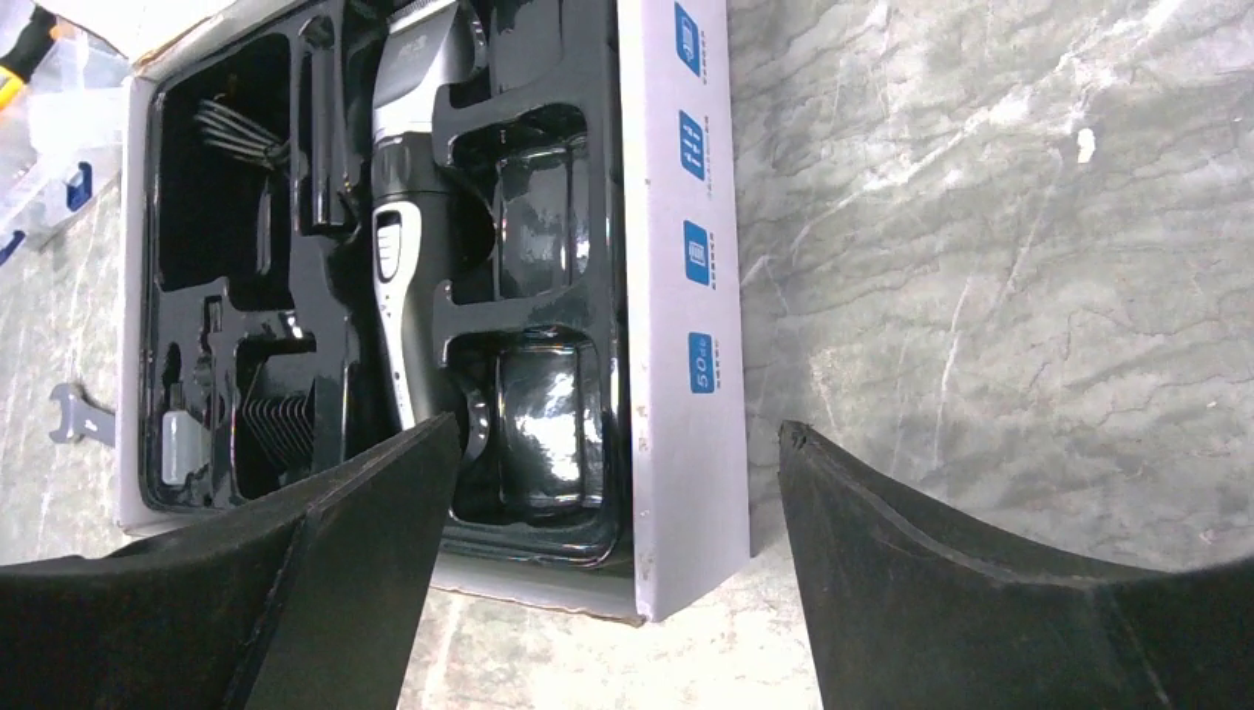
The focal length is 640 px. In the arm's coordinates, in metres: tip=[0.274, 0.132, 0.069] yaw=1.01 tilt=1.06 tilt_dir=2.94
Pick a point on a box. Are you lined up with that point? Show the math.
Box: at (675, 488)
Spot straight below the gripper: (620, 432)
Offset right in the picture ≈ 0.012 m
Offset up in the picture ≈ -0.013 m
Picture right, in the arm's axes = (cos(yaw), sin(yaw)) = (cos(1.01), sin(1.01)) = (0.532, 0.847)
Picture up, in the arm's axes = (-sin(yaw), cos(yaw)) = (-0.847, 0.532)
Move = offset right · picture right + offset up · picture up = 0.012 · (0.532, 0.847) + (-0.013) · (-0.847, 0.532) = (0.017, 0.003) m
Goal = tip + move = (0.274, 0.132) + (0.017, 0.003) = (0.291, 0.135) m
Distance to move = √(0.017² + 0.003²) = 0.017 m
Lined up (within 0.02 m)? 0.017 < 0.02, so yes
